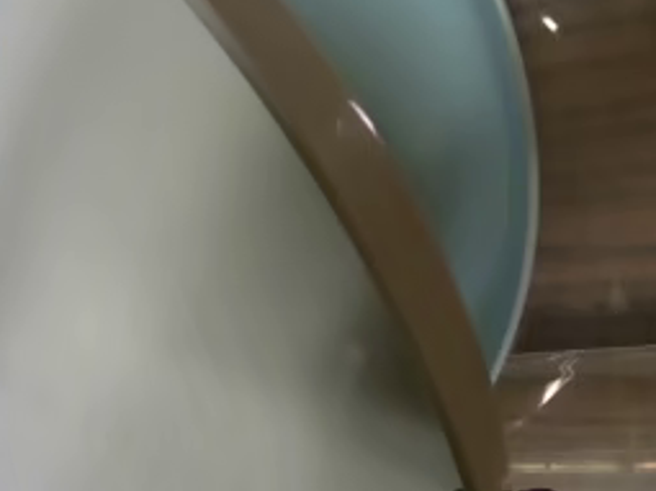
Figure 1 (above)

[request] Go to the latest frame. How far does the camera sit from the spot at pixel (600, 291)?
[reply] 18.4 centimeters.
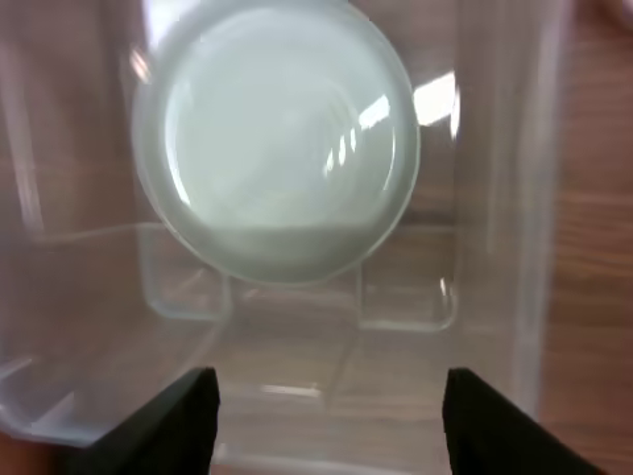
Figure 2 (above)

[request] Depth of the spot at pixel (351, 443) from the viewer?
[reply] 33.5 centimeters.
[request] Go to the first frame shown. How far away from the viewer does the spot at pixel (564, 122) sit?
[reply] 17.8 centimeters.
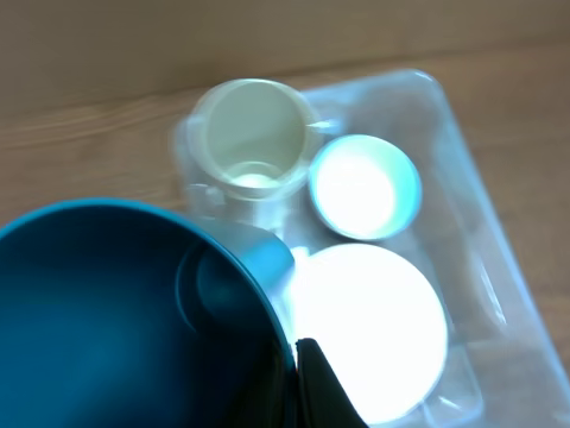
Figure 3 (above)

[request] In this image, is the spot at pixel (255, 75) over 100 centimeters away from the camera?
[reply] No.
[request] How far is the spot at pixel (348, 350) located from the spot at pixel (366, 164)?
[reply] 21.6 centimeters.
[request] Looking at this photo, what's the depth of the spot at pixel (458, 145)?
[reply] 38.7 centimeters.
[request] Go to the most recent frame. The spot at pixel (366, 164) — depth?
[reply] 46.2 centimeters.
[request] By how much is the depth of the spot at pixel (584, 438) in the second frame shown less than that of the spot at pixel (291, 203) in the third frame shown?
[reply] 18.6 centimeters.
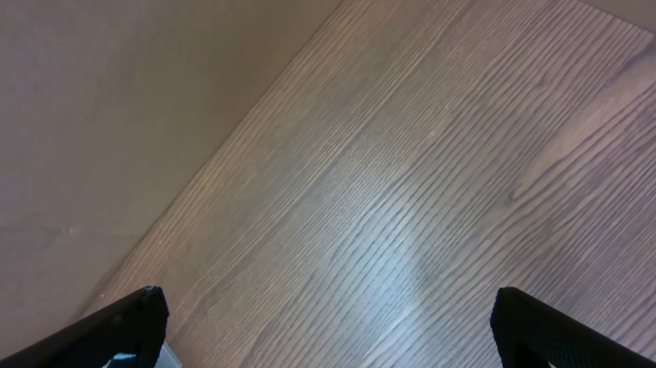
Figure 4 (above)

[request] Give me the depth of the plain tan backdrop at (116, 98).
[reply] 37.6 centimeters.
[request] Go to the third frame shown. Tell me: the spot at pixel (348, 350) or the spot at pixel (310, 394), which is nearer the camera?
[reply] The spot at pixel (310, 394).
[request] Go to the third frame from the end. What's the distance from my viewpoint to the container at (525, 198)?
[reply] 28.3 centimeters.
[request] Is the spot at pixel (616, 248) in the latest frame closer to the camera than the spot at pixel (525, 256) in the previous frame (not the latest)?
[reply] Yes.
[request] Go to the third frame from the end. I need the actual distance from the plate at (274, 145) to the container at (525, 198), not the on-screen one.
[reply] 17.2 centimeters.
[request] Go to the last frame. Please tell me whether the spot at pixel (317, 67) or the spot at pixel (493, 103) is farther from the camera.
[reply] The spot at pixel (317, 67).
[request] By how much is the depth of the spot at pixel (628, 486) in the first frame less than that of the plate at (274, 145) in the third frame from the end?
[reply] 10.1 centimeters.
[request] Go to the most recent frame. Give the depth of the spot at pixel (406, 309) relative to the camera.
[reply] 43.2 centimeters.
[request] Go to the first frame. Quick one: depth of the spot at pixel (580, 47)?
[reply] 17.3 centimeters.
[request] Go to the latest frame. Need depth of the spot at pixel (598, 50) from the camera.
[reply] 42.6 centimeters.
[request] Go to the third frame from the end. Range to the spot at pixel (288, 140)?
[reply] 28.9 centimeters.
